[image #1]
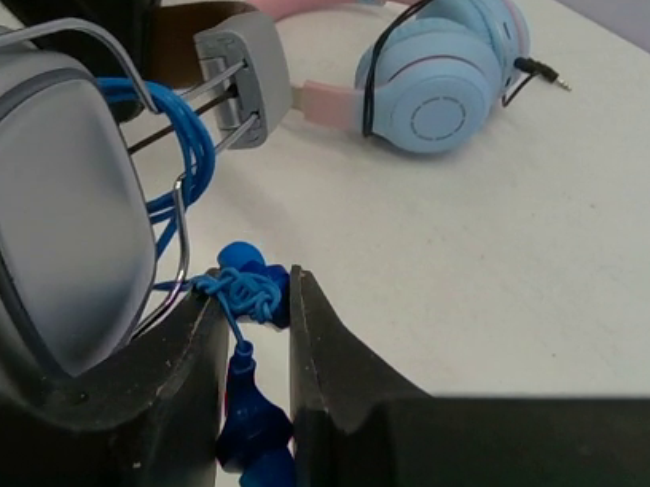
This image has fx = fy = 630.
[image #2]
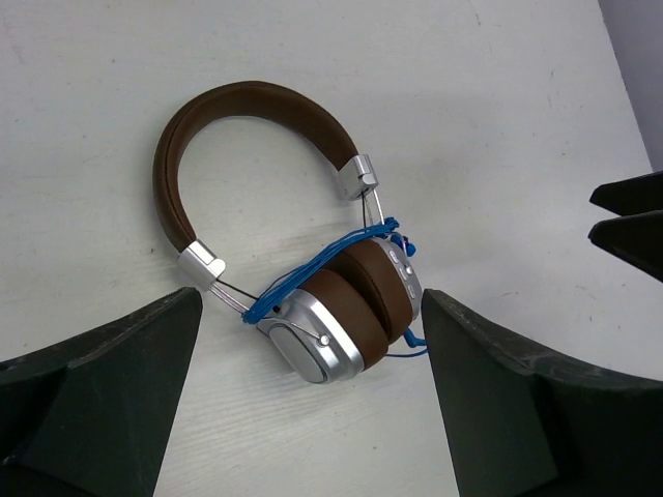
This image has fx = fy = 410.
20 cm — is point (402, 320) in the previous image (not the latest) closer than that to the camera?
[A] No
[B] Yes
A

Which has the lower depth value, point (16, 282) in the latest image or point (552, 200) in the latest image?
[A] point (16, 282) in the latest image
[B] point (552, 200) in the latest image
A

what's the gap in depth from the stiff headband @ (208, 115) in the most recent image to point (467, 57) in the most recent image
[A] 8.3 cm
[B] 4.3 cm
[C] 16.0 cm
C

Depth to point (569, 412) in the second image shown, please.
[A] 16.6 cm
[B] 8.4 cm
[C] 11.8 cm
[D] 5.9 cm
D

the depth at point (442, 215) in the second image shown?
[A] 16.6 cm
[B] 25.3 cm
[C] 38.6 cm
C

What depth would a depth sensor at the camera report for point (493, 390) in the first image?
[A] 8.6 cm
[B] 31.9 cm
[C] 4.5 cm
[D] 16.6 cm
B

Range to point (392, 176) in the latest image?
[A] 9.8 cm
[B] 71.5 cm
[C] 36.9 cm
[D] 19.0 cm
C

